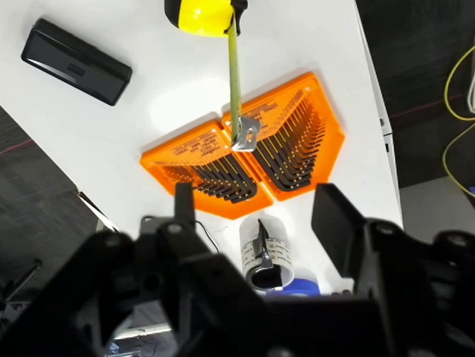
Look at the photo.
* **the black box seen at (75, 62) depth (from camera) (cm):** 46.5
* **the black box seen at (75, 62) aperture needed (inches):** 2.1
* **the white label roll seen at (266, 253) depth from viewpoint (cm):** 61.9
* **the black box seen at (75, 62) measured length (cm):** 12.1
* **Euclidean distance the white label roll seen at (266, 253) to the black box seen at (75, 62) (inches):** 15.5
